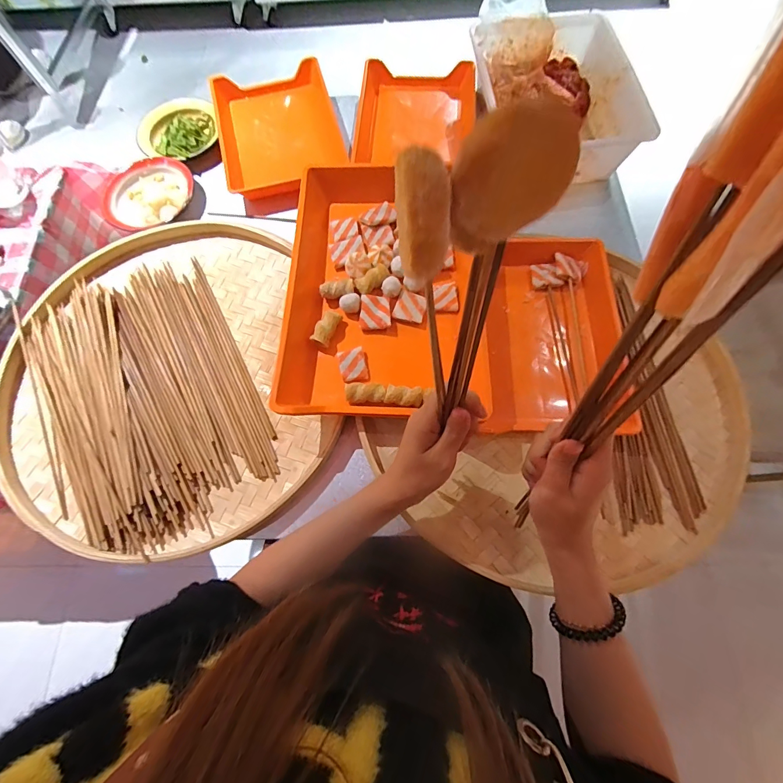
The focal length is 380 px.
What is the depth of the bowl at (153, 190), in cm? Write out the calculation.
Endpoints: (104, 193), (193, 193)
Physical size ~ 15.0 cm
Size in the image = 193 - 104 = 89 px
Distance = focal length * physical size / size in the image = 380 * 15.0 / 89 = 64.0 cm
